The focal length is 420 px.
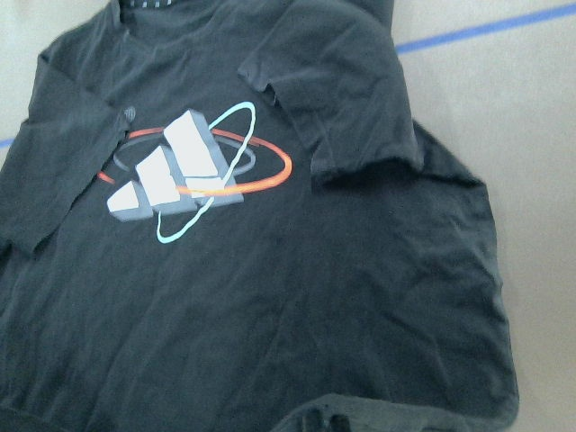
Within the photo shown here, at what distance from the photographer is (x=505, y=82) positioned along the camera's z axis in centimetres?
35.3

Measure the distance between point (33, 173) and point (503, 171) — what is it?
1.698ft

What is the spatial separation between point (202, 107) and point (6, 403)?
1.247 feet

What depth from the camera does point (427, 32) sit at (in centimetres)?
39.0

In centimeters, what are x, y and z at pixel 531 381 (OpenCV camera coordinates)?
(17.2, 11.8, 29.4)

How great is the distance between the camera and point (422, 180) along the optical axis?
35.5 cm

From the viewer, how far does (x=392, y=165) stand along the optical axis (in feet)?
1.204

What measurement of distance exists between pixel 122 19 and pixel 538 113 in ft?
1.585

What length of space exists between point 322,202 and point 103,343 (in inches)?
10.38

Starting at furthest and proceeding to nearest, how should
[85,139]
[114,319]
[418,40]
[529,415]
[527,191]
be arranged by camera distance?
[85,139] > [114,319] > [418,40] > [527,191] > [529,415]

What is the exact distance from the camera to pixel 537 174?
12.91 inches

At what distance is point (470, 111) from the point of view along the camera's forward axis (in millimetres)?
358

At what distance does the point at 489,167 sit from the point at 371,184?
96 millimetres

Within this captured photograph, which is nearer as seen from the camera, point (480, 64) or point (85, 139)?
point (480, 64)

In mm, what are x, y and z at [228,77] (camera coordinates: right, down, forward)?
(-66, -148, 449)

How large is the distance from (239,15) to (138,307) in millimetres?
332

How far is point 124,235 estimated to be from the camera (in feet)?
1.457

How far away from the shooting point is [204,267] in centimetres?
40.3

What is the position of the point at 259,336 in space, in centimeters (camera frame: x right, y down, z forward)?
(-2.6, 10.8, 36.9)

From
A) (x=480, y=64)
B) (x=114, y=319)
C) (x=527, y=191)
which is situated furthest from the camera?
(x=114, y=319)

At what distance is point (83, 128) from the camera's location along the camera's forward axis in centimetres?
50.2

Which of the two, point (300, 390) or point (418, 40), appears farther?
point (418, 40)

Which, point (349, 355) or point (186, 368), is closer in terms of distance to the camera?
point (349, 355)
